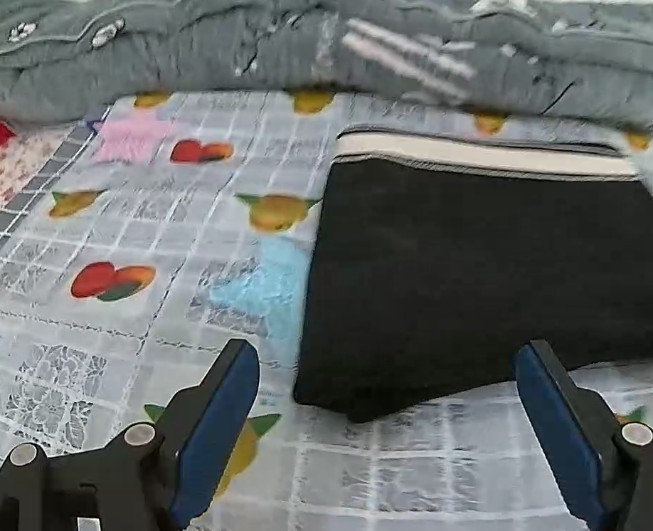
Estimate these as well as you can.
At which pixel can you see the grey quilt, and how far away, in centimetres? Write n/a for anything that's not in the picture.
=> column 323, row 38, 52.7 cm
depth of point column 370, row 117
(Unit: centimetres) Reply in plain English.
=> Close to 55.4 cm.
